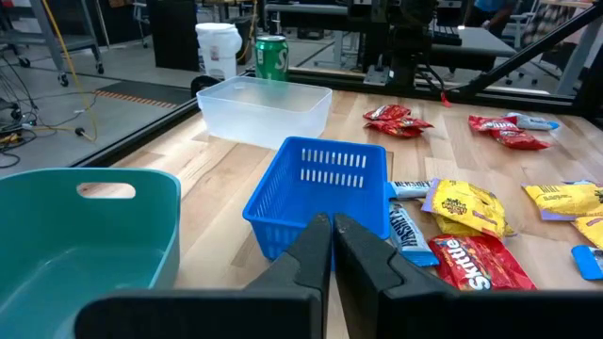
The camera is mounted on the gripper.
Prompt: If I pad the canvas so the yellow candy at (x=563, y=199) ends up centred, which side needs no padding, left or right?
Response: Left.

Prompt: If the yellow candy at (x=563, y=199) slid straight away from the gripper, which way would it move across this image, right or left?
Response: Right.

